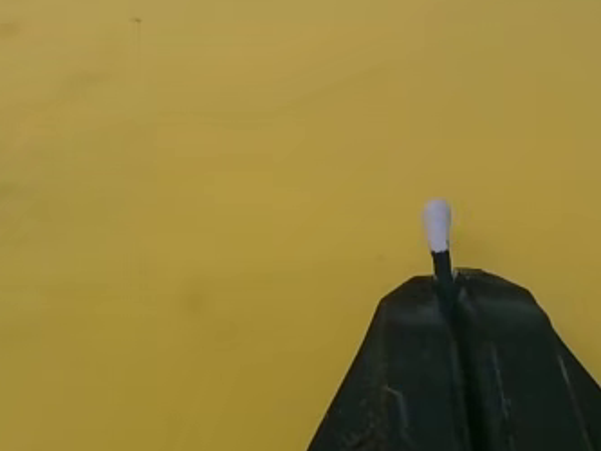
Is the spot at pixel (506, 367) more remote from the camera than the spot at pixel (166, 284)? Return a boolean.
false
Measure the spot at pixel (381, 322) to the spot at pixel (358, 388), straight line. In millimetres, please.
Estimated: 11 millimetres.
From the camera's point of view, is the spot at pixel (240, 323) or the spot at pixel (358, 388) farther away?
The spot at pixel (240, 323) is further away.
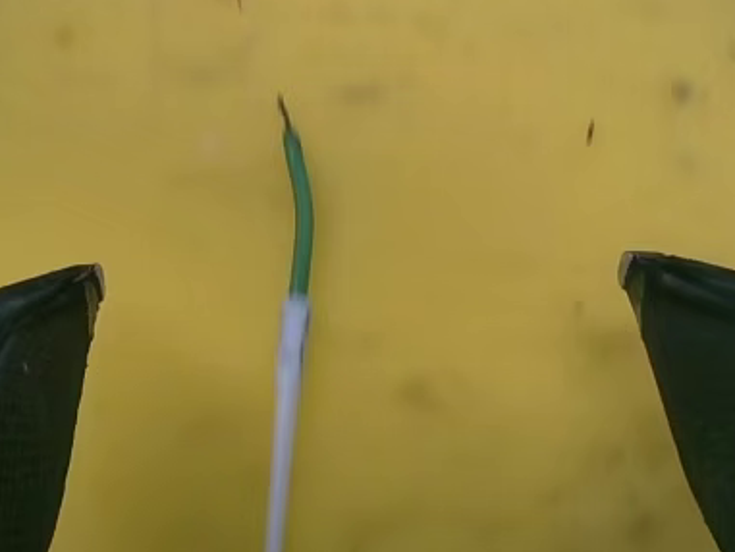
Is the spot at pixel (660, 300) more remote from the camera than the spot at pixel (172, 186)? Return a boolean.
false
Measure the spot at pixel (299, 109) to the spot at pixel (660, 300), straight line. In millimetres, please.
Estimated: 77 millimetres.
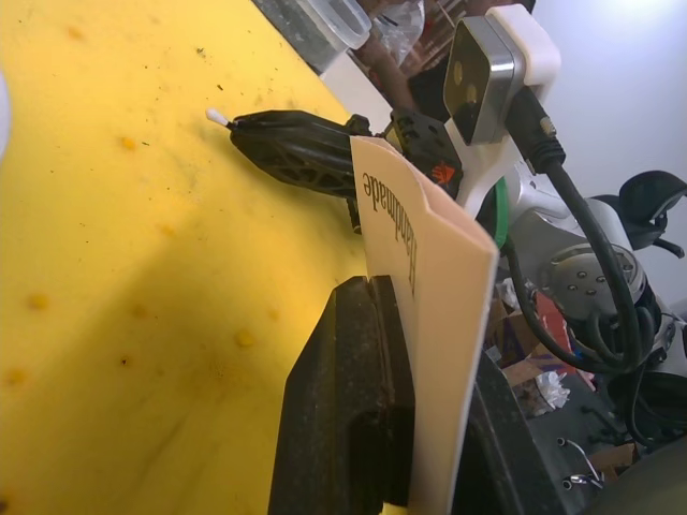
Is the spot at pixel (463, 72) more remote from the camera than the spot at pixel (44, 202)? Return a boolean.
true
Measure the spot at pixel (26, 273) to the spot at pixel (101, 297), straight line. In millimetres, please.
Estimated: 18 millimetres.
